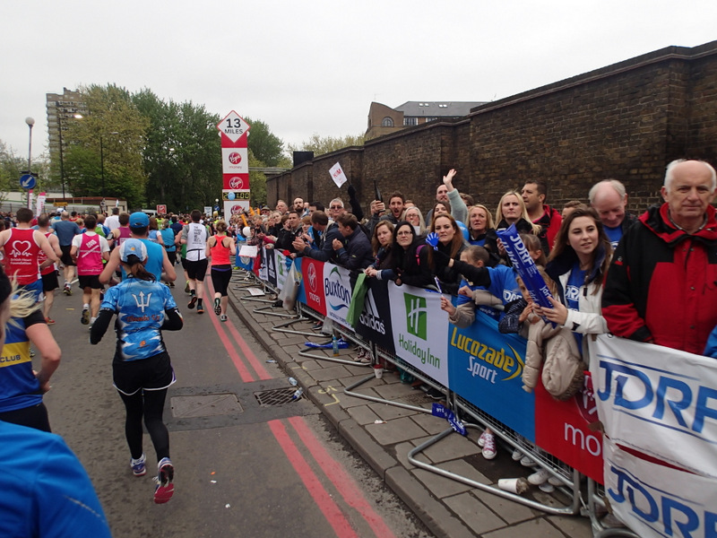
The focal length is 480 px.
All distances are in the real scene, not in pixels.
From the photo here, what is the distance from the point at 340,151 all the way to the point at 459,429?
1968 cm

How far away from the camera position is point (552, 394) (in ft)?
10.1

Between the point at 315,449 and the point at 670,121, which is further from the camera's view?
the point at 670,121

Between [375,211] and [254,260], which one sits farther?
[254,260]

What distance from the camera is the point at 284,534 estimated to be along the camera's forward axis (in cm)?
327

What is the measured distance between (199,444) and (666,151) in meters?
8.02

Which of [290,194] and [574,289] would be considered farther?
[290,194]

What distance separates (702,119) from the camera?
7523 millimetres

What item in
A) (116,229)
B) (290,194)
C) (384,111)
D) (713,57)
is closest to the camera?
(713,57)

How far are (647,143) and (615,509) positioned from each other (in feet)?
23.4

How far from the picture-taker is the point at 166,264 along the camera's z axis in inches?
191

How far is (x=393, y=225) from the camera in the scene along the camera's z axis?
599 centimetres

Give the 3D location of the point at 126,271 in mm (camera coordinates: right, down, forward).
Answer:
(-1868, 18, 3883)

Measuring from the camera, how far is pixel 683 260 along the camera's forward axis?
2471 mm

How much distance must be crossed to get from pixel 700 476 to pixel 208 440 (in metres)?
3.94

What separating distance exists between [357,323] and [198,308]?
5.44 meters

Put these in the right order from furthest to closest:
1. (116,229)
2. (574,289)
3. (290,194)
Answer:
(290,194), (116,229), (574,289)

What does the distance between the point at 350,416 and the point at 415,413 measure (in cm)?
66

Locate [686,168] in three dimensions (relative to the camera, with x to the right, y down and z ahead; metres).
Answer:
(1.71, -0.53, 2.51)

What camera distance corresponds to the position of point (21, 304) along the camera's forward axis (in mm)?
2416

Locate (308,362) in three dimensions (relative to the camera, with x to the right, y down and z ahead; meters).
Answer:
(-0.69, 1.30, 6.69)

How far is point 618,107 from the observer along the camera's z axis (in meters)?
8.50

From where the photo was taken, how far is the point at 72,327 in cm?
914
